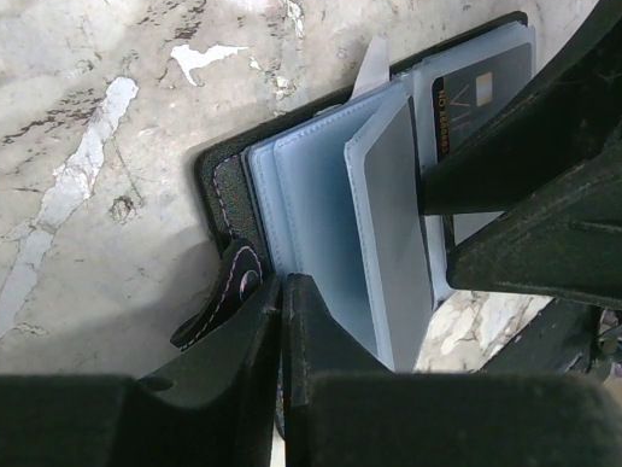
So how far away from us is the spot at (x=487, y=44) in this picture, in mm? 188 millimeters.
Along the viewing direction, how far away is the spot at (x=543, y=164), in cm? 17.6 centimeters.
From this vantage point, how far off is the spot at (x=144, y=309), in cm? 13.0 centimeters.
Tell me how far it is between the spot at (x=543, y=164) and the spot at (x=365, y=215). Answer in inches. 2.9 inches.
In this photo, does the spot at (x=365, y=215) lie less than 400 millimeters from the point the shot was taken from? Yes.
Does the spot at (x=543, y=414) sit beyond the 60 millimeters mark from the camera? No.
